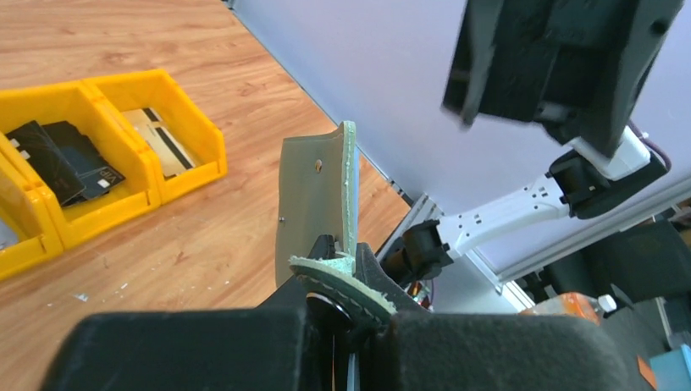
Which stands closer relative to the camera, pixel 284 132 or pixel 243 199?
pixel 243 199

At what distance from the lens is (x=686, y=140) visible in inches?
25.42

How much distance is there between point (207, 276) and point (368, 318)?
0.473 m

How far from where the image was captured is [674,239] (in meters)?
2.164

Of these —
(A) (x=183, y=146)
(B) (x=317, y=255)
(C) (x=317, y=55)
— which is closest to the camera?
(B) (x=317, y=255)

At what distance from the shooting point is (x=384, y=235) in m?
0.767

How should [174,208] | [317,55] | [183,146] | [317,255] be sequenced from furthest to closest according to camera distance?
[317,55] → [183,146] → [174,208] → [317,255]

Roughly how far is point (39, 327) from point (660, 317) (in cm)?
537.2

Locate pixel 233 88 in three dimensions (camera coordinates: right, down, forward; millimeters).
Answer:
(-228, -217, 747)

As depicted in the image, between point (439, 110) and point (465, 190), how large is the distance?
20.7 cm

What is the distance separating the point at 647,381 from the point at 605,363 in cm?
422.0

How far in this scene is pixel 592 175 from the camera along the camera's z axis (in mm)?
507

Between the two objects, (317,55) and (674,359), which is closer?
(317,55)

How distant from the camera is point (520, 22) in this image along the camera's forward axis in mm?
216

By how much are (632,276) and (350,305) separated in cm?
269.8

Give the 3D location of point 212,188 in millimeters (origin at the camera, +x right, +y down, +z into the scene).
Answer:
(-211, -11, 584)

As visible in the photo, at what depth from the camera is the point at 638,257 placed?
7.204ft

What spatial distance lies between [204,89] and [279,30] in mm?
354

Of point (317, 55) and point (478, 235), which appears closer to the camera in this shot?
point (478, 235)

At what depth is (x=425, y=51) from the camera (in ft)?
2.638

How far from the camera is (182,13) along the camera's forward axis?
0.788 meters

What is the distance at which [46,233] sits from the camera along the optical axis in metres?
0.373

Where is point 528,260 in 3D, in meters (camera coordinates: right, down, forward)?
(0.443, 0.157, 0.870)
